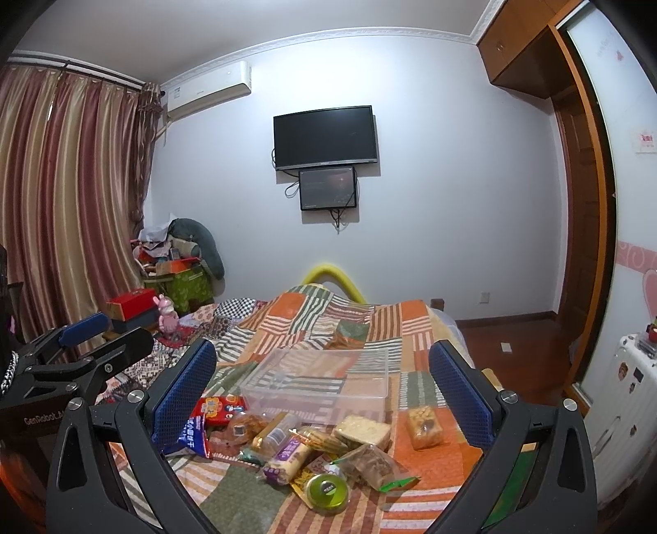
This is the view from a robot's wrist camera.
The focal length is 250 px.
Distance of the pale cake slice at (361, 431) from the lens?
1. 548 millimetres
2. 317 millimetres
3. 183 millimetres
2. 317 millimetres
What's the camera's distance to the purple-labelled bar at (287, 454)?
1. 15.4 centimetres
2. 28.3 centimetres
2. 28.3 centimetres
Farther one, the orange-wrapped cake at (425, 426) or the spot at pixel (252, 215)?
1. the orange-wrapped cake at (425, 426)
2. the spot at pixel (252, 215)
2. the spot at pixel (252, 215)
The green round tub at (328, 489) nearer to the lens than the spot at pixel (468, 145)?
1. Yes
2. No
1. Yes
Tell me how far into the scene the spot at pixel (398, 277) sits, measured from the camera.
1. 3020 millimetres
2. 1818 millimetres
2. 1818 millimetres
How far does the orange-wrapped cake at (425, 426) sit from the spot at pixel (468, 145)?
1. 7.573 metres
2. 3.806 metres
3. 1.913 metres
3. 1.913 metres
